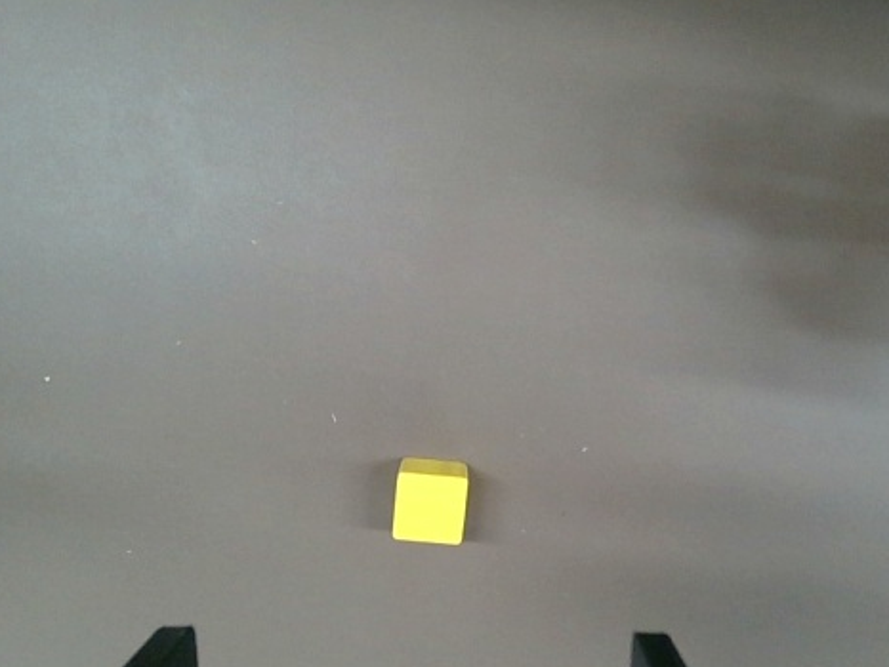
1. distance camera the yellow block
around 52 centimeters
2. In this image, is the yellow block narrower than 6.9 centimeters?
yes
